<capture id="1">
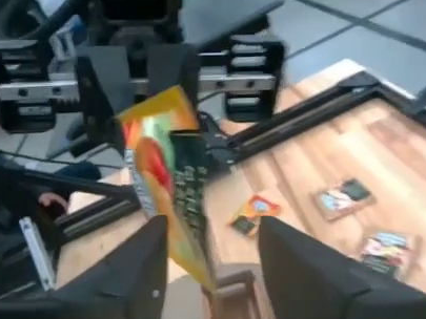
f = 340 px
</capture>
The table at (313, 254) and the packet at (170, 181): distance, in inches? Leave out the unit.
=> 1.9
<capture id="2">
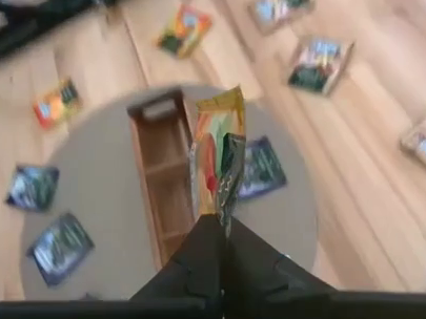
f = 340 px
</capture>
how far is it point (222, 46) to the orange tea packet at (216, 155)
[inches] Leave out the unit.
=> 15.2
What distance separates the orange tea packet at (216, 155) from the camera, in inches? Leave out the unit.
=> 5.0
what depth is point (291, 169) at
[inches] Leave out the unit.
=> 15.3
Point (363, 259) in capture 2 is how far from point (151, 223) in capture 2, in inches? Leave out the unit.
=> 8.4
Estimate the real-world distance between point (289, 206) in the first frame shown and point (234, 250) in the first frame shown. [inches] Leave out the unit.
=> 4.6
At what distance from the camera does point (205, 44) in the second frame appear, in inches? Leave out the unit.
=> 19.3
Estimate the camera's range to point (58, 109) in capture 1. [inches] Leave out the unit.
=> 8.3
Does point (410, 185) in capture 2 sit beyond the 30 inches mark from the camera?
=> No
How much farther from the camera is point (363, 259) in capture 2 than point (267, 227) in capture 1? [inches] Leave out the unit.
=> 9.4
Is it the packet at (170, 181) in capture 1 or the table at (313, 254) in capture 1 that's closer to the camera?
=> table
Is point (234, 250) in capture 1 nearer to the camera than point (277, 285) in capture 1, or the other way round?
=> point (277, 285) in capture 1
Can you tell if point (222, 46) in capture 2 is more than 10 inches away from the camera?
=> Yes
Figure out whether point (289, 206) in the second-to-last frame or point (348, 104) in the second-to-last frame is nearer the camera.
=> point (289, 206) in the second-to-last frame
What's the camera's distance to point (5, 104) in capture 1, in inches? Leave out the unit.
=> 7.8
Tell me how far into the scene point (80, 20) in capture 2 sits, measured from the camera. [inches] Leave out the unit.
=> 22.9
